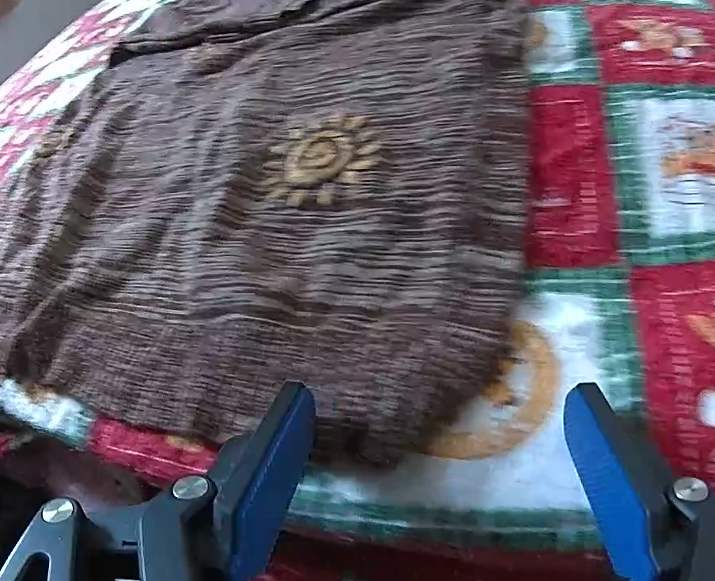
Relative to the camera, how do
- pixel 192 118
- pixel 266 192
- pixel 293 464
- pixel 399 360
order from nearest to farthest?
pixel 293 464
pixel 399 360
pixel 266 192
pixel 192 118

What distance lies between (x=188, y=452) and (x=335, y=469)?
0.174 feet

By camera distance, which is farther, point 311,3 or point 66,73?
point 66,73

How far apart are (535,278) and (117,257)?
18.8 cm

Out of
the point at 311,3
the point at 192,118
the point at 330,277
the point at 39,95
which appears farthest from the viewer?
the point at 39,95

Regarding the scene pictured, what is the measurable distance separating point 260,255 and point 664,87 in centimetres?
19.7

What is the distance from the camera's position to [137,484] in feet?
0.616

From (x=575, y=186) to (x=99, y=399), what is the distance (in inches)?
8.01

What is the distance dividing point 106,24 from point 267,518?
0.814 m

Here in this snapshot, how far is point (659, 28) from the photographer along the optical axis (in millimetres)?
206

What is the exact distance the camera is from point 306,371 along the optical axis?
0.477ft

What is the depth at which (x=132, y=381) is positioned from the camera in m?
0.170

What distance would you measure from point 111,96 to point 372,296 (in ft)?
1.119

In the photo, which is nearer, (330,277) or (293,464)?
(293,464)

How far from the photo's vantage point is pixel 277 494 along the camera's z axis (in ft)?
0.288

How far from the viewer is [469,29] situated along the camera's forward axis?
0.770 ft

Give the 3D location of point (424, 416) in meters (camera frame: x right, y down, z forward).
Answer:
(0.017, 0.033, 0.124)

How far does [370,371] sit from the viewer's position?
0.135 meters

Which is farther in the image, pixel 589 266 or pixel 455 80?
pixel 455 80

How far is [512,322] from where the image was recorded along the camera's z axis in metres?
0.143

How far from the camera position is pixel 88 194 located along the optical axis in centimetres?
25.7

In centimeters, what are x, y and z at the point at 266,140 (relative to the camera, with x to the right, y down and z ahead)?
(-4.6, -7.3, 22.9)

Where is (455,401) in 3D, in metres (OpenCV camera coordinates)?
(0.026, 0.030, 0.128)
